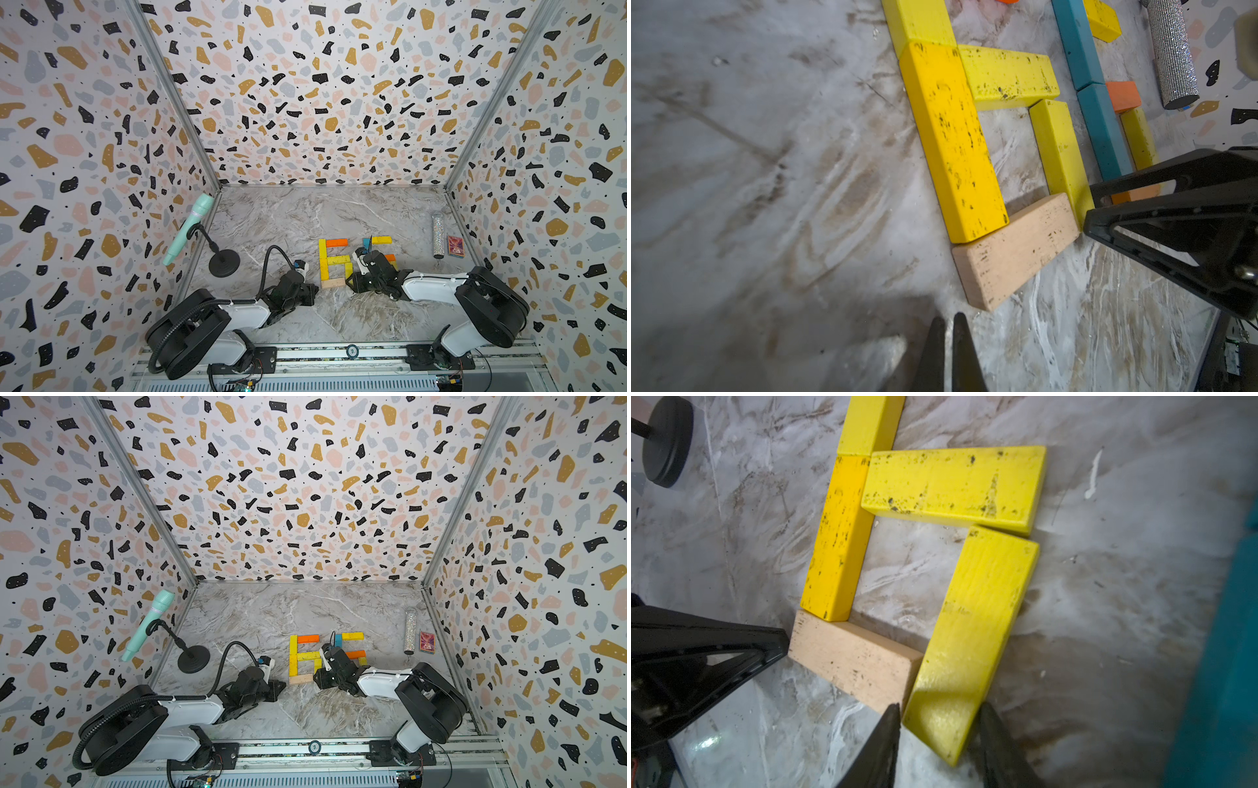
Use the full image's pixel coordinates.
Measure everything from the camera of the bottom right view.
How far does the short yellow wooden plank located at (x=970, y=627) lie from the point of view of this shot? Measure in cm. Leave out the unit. 9.1
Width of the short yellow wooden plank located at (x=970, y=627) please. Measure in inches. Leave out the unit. 1.2
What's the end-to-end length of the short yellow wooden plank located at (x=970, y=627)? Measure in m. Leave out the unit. 0.088
